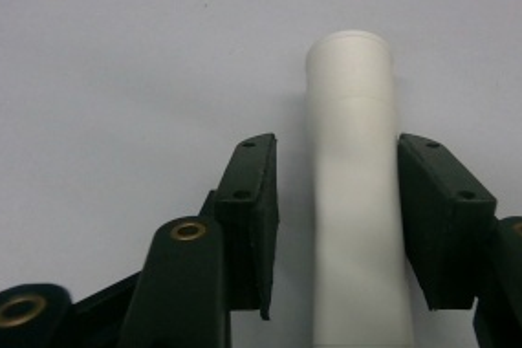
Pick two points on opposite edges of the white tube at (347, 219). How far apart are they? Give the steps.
Physical size: about 1.8 cm
Edge pixels: (315, 220), (399, 218)
Apparent size = sqrt((399 - 315)^2 + (220 - 218)^2) = 84 px
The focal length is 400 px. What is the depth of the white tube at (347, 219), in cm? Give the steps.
Depth = focal length * physical size / apparent size = 400 * 1.8 / 84 = 8.6 cm
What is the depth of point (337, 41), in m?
0.104
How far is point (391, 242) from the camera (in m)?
0.080
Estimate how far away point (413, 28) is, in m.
0.138
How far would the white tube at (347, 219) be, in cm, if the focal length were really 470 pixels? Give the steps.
Depth = focal length * physical size / apparent size = 470 * 1.8 / 84 = 10.1 cm
